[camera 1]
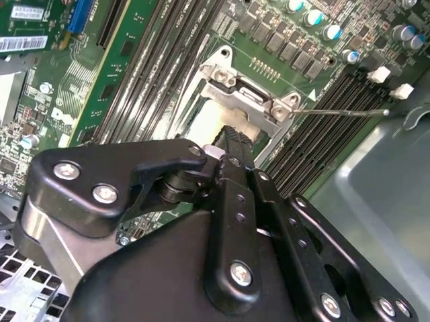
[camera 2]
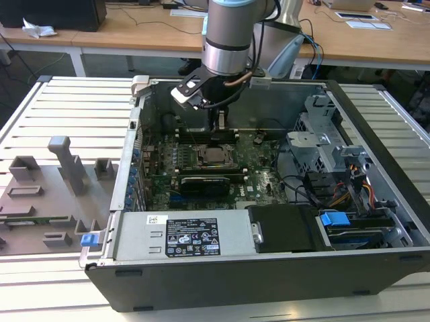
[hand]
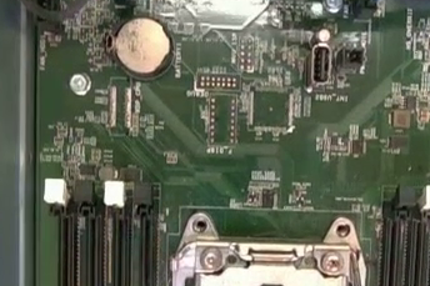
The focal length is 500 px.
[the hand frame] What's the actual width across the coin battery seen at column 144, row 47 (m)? 0.020
